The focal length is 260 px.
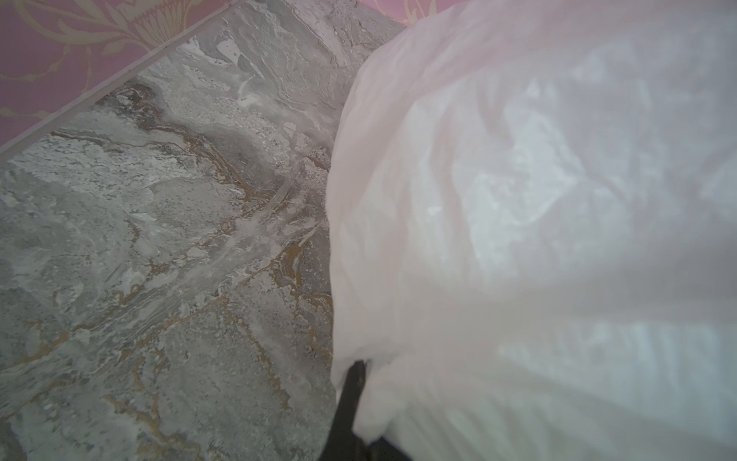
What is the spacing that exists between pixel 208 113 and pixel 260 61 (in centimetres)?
8.5

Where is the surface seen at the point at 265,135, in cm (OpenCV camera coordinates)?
(-8.8, -7.4, 22.6)

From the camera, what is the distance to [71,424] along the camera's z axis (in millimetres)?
124

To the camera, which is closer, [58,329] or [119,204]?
[58,329]

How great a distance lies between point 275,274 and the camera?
177mm

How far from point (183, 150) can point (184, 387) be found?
0.16 meters

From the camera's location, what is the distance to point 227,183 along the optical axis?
19.8 centimetres

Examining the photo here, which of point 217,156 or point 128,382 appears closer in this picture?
point 128,382

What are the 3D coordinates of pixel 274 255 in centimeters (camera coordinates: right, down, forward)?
(-6.4, 1.9, 18.2)

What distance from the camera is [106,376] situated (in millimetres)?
134

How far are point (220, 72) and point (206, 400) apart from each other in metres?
0.25

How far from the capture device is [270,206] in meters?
0.20

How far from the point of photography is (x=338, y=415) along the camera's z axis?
67mm

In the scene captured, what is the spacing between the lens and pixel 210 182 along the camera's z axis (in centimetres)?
19.5

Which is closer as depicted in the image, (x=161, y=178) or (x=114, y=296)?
(x=114, y=296)

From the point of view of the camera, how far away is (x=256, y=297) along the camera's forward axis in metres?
0.17

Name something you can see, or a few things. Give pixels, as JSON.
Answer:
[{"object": "thin translucent white plastic bag", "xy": [518, 200]}]

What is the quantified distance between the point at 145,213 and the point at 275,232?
0.08 metres
